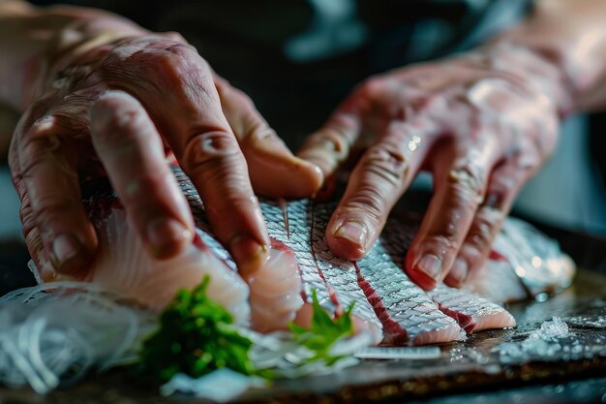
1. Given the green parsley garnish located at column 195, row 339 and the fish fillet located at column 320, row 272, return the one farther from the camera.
Between the fish fillet located at column 320, row 272 and the green parsley garnish located at column 195, row 339, the one that lies farther from the camera is the fish fillet.
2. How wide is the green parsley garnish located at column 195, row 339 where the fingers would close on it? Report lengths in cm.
Edge to edge, the green parsley garnish located at column 195, row 339 spans 4.2 cm.
